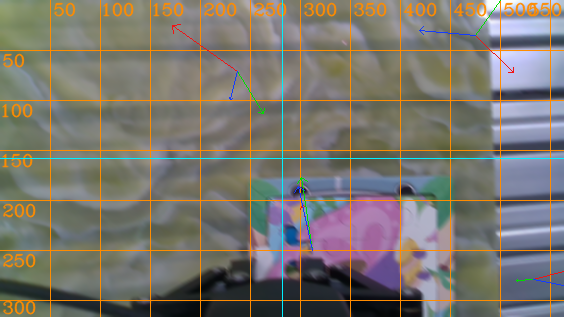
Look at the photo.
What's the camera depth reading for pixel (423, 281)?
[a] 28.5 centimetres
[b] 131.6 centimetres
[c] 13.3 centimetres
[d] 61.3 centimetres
[a] 28.5 centimetres
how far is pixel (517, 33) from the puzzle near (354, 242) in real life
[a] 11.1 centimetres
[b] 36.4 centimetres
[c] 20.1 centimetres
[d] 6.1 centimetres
[c] 20.1 centimetres
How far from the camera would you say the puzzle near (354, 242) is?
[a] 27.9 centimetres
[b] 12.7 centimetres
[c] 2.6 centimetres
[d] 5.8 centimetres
[a] 27.9 centimetres
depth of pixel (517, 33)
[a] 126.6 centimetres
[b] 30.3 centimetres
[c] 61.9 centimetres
[b] 30.3 centimetres
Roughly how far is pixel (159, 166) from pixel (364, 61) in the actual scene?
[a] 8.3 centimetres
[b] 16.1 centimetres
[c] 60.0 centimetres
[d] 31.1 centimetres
[b] 16.1 centimetres
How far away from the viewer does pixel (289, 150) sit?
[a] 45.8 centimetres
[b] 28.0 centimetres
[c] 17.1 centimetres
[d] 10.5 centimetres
[b] 28.0 centimetres
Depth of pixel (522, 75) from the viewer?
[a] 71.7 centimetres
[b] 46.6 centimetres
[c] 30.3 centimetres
[c] 30.3 centimetres
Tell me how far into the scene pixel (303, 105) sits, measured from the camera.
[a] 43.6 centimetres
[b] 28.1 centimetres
[b] 28.1 centimetres
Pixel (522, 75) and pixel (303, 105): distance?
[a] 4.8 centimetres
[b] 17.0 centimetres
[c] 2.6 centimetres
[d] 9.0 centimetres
[b] 17.0 centimetres
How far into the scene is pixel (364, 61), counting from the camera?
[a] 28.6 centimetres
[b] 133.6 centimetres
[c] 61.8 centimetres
[a] 28.6 centimetres
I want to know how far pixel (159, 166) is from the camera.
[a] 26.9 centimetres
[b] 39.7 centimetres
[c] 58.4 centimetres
[a] 26.9 centimetres
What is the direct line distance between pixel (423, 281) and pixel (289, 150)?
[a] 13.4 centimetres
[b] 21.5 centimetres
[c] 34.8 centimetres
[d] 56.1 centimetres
[a] 13.4 centimetres
